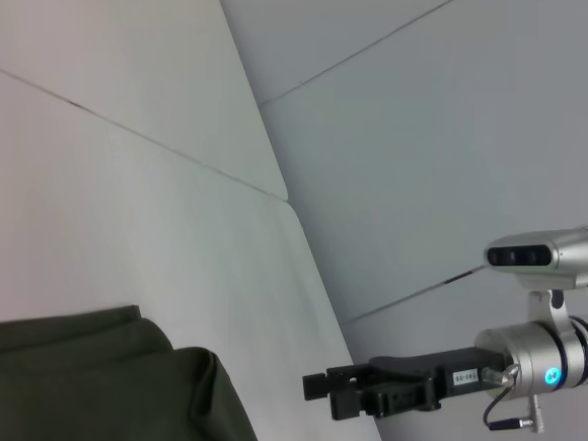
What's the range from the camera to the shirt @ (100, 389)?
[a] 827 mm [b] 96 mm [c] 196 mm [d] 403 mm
d

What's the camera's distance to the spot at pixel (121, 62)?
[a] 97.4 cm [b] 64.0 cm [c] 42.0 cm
b

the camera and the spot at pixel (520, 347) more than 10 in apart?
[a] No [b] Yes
b

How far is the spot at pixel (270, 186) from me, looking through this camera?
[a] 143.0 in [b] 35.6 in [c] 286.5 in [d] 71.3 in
b

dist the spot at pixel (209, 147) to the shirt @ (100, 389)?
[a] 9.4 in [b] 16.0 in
b

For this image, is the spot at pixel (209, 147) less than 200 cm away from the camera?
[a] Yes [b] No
a

